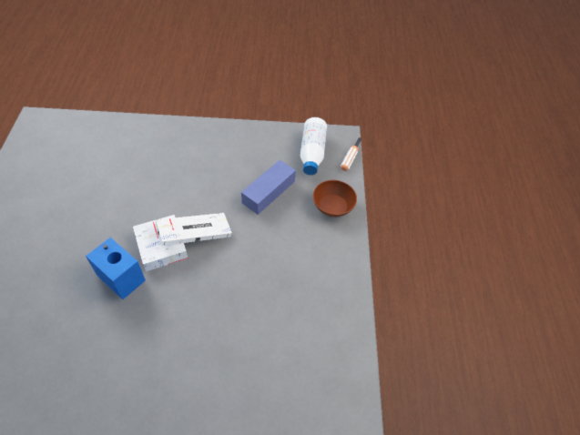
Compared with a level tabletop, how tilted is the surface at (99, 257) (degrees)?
0
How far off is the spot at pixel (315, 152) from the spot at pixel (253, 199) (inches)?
6.8
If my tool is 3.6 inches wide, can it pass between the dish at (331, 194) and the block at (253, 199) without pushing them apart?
No
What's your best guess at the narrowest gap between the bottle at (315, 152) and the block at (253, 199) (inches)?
0.8
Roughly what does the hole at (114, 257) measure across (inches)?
0.9
